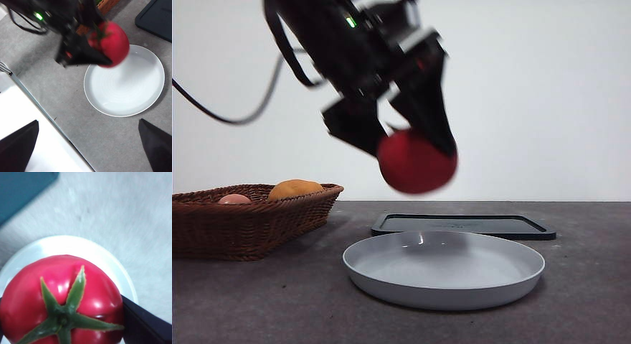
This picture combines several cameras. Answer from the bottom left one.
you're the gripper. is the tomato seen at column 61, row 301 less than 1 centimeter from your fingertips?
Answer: No
